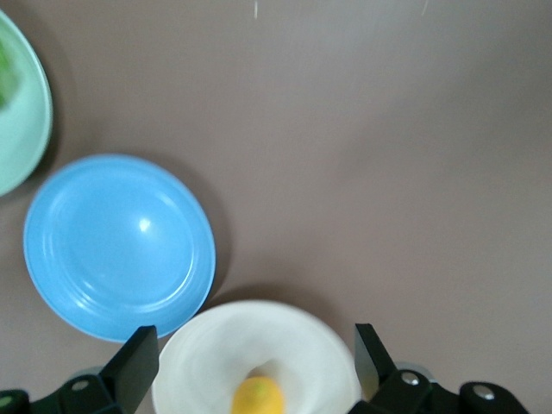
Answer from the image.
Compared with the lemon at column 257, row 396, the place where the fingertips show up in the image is higher.
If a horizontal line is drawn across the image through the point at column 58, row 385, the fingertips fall above it.
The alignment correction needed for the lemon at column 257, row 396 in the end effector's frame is 0.8 centimeters to the left and 14.4 centimeters down.
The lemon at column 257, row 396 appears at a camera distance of 32.8 centimeters.
